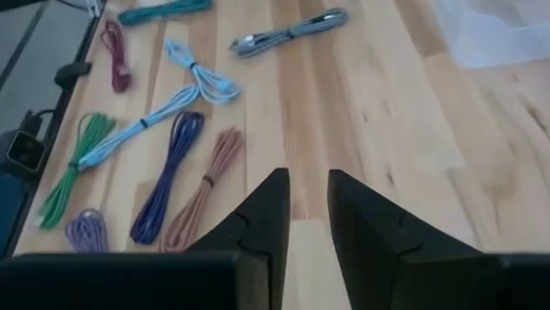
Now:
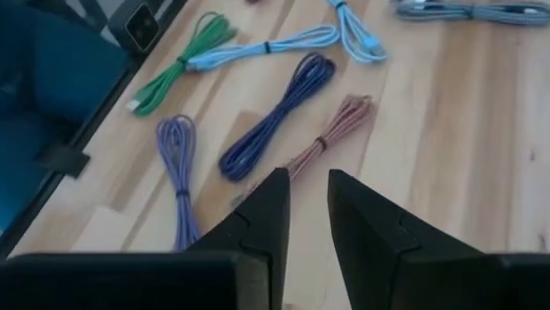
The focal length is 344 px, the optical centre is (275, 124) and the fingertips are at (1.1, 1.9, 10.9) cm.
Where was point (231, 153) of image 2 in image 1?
[138, 222]
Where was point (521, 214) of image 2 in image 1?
[370, 164]
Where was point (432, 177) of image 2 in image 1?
[301, 167]
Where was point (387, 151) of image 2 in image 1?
[261, 163]
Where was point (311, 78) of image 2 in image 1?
[185, 132]
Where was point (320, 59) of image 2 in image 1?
[189, 114]
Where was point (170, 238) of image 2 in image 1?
out of view
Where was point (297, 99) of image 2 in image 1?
[180, 153]
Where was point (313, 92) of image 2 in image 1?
[191, 142]
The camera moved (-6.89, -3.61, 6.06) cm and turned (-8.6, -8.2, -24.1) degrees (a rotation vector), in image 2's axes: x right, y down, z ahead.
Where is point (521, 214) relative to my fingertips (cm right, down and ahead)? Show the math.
Same point in image 1: (370, 164)
Lens distortion: small
Without the rotation = (370, 164) rotated by (8.6, 8.2, 24.1) degrees = (407, 161)
Parallax in x = 407 − 521 = -114 px
Pixels from centre = 407 − 275 = 132 px
Depth = (focal length × move right − pixels from centre × move ahead) ÷ parallax = (344 × (-6.89) − 132 × 6.06) ÷ (-114) = (-2370.16 − 799.92) ÷ (-114) = -3170.08 ÷ (-114) = 27.8 cm
Right of the camera ≈ 20.1 cm
Down from the camera ≈ 7.4 cm
Offset = (right, down, depth) − fingertips = (20.1, 7.4, 27.8) − (1.1, 1.9, 10.9) = (19.0, 5.5, 16.9) cm
Would closing now pinch that exact spot? no
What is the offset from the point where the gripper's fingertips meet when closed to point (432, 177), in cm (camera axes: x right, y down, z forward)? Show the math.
Same point in image 1: (301, 167)
Lens distortion: small
Without the rotation = (301, 167) rotated by (8.6, 8.2, 24.1) degrees = (340, 134)
Parallax in x = 340 − 432 = -92 px
Pixels from centre = 340 − 275 = 65 px
Depth = (focal length × move right − pixels from centre × move ahead) ÷ parallax = (344 × (-6.89) − 65 × 6.06) ÷ (-92) = (-2370.16 − 393.9) ÷ (-92) = -2764.06 ÷ (-92) = 30.0 cm
Right of the camera = (x − centre x) × depth ÷ focal length = (432 − 275) × 30.0 ÷ 344 = 13.7 cm
Down from the camera = (y − centre y) × depth ÷ focal length = (177 − 124) × 30.0 ÷ 344 = 4.6 cm
Offset = (right, down, depth) − fingertips = (13.7, 4.6, 30.0) − (1.1, 1.9, 10.9) = (12.6, 2.7, 19.1) cm
Would closing now pinch that exact spot? no
